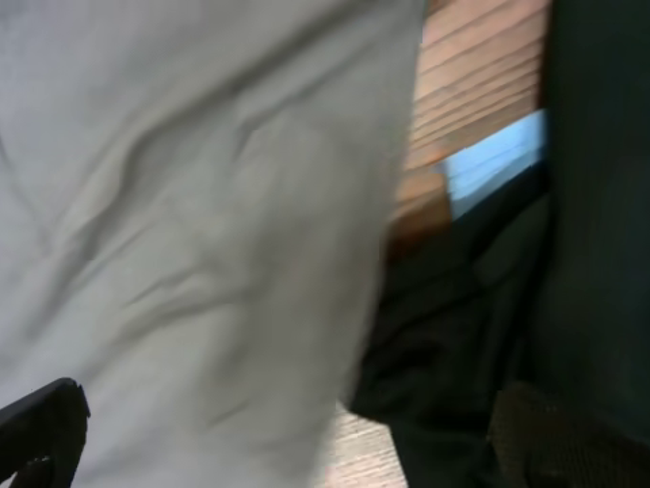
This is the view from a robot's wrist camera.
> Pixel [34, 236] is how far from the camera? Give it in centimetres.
22.5cm.
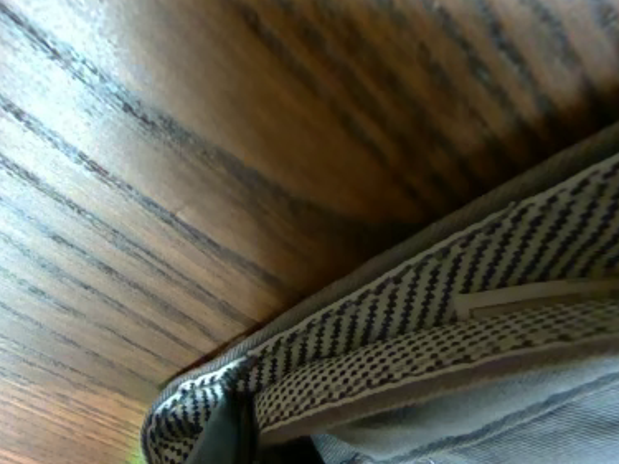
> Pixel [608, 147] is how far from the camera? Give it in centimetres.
5.7cm.
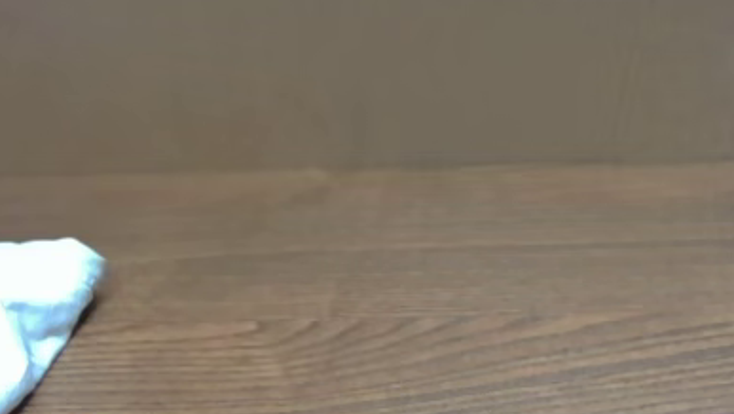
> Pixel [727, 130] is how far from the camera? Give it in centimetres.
59.3cm.
